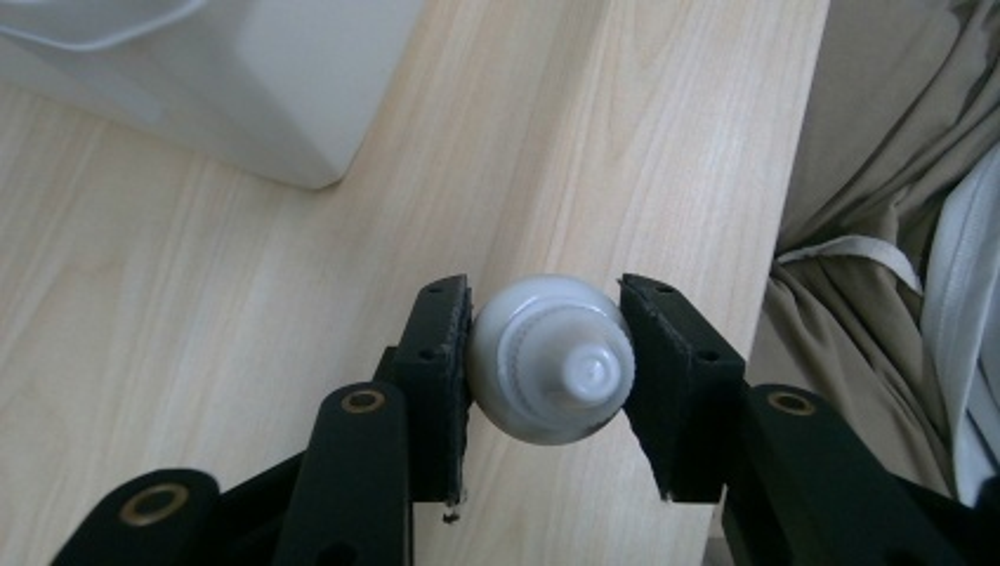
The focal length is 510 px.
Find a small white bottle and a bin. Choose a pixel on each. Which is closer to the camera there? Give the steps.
Small white bottle: at (548, 383), depth ≈ 8.1 cm
Bin: at (237, 81), depth ≈ 11.0 cm
Compare the depths: 8.1 < 11.0
Answer: small white bottle
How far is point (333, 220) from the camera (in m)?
0.195
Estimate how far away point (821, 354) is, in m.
0.282
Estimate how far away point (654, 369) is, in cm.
8.7
